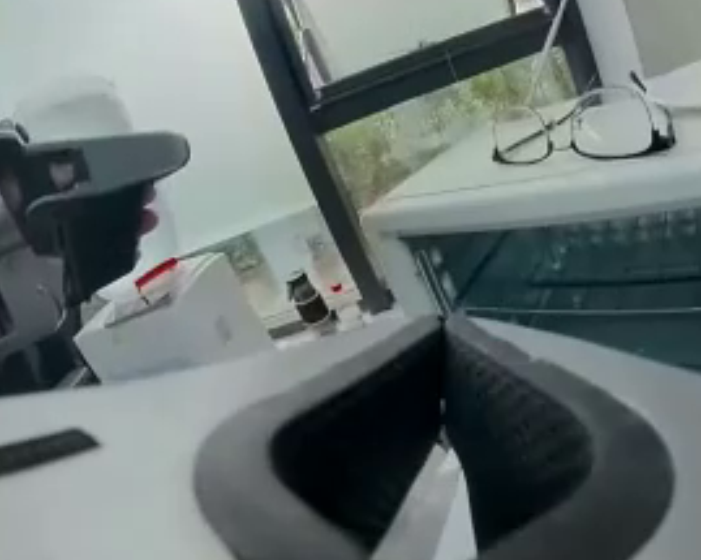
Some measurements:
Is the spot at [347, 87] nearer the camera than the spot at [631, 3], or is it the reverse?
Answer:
the spot at [631, 3]
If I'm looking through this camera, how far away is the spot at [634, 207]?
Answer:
~179 mm
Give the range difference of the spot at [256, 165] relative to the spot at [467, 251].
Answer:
~847 mm
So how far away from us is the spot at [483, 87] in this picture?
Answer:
~1109 mm
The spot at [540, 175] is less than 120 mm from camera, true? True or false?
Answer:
false
